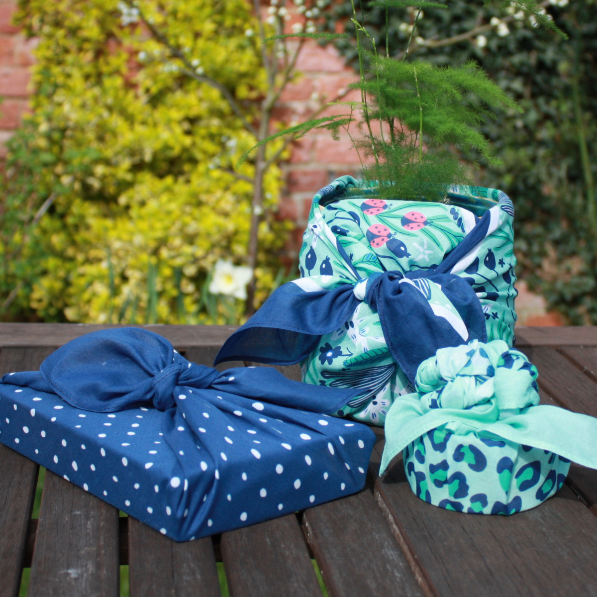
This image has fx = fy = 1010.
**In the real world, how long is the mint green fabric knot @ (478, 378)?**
8.3 cm, roughly.

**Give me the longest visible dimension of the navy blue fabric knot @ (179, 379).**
It's 4.8 cm long.

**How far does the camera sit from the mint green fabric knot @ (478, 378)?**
Roughly 69.3 cm from the viewpoint.

